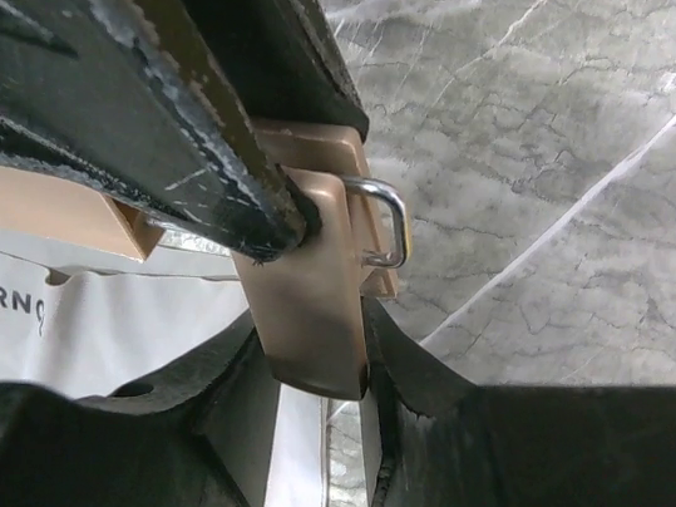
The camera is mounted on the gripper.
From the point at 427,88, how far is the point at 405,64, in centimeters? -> 0.8
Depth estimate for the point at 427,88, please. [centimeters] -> 13.0
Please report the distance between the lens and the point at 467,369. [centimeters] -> 15.3
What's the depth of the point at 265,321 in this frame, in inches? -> 3.4
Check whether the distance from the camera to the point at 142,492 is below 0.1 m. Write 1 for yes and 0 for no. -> 1
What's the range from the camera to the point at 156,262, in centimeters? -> 15.9
